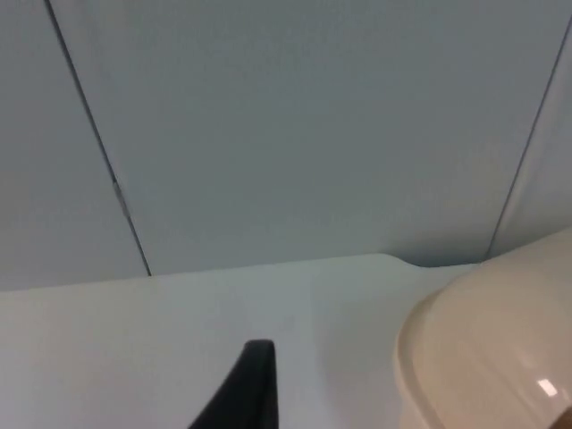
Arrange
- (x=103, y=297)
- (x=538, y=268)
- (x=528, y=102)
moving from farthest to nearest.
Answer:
(x=103, y=297)
(x=528, y=102)
(x=538, y=268)

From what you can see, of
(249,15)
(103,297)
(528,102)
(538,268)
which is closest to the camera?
(538,268)

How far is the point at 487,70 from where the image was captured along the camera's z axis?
46.7 cm

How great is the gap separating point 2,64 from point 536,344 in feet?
1.345

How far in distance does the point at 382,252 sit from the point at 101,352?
1.057 ft

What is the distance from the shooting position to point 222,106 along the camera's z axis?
0.464m

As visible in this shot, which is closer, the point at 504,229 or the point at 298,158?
the point at 298,158

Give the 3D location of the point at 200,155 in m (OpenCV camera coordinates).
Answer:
(-0.081, -0.063, 0.501)

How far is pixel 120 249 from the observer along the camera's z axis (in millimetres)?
585

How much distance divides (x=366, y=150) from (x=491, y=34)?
0.142 m

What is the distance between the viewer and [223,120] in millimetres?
475

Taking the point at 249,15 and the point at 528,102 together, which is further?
the point at 528,102

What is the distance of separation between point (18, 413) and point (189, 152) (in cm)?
29.0

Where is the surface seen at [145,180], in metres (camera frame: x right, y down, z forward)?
(-0.136, -0.041, 0.517)

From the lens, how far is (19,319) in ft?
1.926

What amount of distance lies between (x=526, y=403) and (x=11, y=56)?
0.415 meters

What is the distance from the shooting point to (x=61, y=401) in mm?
521

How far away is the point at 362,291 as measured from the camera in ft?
1.963

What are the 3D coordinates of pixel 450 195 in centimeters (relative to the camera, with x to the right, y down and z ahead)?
(16.8, -3.1, 57.5)

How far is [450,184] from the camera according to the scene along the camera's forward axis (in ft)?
1.850

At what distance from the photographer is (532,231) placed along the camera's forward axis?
632 mm

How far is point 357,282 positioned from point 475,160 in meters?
0.179

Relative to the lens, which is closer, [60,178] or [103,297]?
[60,178]
